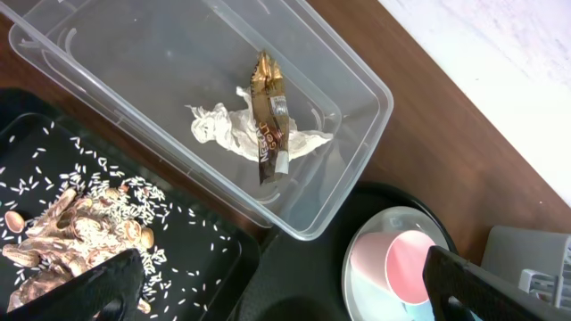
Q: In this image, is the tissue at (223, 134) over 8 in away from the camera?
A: Yes
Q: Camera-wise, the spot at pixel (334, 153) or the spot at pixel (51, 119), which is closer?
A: The spot at pixel (51, 119)
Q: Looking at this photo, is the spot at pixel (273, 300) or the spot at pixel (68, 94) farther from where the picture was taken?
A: The spot at pixel (273, 300)
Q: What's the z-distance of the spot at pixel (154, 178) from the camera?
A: About 11.7 in
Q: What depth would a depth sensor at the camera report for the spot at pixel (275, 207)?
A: About 13.4 in
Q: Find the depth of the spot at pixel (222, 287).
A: About 12.3 in
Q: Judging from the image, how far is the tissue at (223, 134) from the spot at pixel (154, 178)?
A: About 3.3 in
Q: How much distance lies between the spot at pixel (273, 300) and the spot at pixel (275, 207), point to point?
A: About 4.2 in
